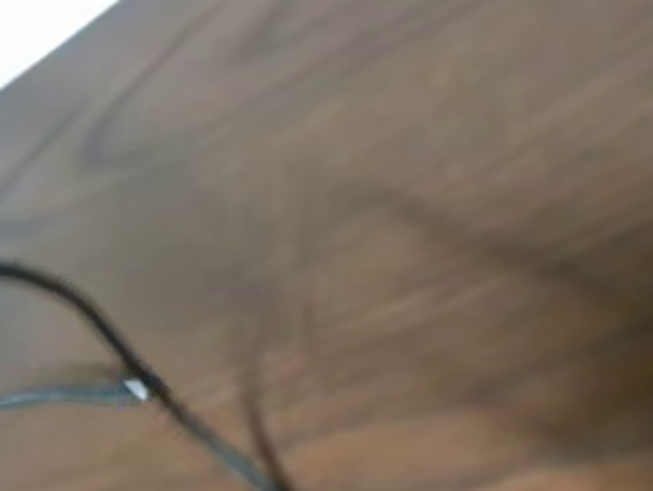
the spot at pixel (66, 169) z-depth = 442 millimeters
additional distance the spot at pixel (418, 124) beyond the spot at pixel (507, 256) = 48 millimeters
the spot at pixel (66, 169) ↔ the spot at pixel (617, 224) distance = 296 millimeters
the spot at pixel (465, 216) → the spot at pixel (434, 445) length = 75 millimeters
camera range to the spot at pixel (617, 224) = 240 millimeters
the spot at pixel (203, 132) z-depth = 383 millimeters
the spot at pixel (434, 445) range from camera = 243 millimeters
